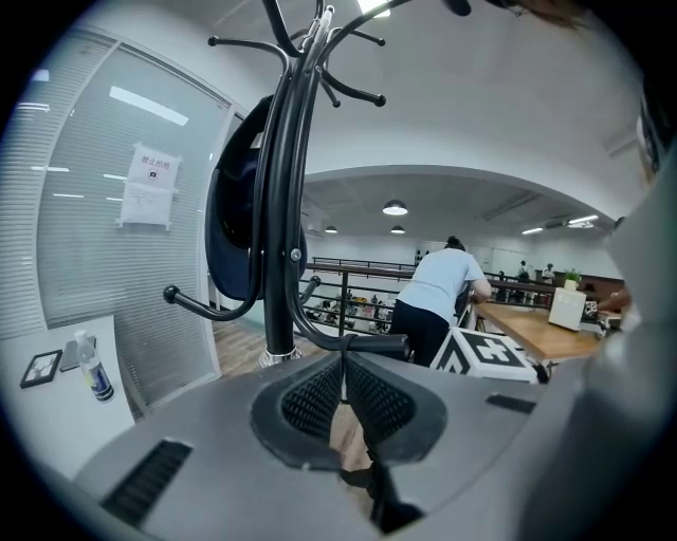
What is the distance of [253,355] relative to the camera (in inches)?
57.36

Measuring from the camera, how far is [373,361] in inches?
3.34

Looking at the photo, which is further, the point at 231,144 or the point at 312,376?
the point at 231,144

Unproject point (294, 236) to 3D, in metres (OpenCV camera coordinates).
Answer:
(-0.042, -0.033, 0.147)

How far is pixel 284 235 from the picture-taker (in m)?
0.146

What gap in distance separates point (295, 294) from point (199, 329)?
1393 mm

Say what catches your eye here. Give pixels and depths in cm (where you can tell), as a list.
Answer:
- person (440, 300)
- coat rack (278, 211): 14.4 cm
- railing (349, 271)
- thin dark strap (371, 488)

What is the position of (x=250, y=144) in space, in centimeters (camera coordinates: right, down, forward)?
(-11.9, -17.1, 16.4)

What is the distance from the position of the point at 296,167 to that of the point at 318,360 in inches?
6.72

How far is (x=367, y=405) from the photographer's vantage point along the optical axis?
0.255 ft

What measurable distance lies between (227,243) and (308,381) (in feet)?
0.530

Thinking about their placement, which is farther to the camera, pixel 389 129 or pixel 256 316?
pixel 256 316

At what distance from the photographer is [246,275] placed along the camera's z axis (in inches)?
6.28

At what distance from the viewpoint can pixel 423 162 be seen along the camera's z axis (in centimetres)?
136.7

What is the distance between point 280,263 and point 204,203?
1.342m

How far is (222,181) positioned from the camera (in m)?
0.144

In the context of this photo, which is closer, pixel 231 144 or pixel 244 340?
pixel 231 144

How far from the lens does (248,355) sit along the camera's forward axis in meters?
1.435
